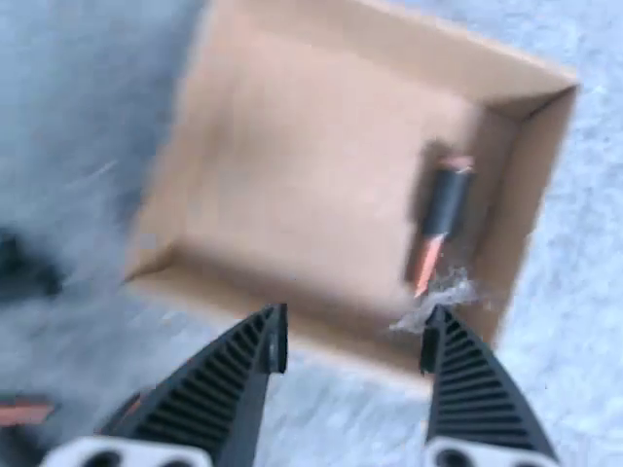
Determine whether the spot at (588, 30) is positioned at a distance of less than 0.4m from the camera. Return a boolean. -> True
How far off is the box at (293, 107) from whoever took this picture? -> 0.231m
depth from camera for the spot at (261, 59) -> 0.230m
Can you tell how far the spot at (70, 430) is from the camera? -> 0.229m
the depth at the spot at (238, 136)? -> 0.230m
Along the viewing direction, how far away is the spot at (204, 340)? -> 0.230m
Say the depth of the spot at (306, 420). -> 0.230m
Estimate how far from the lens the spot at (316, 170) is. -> 0.231m
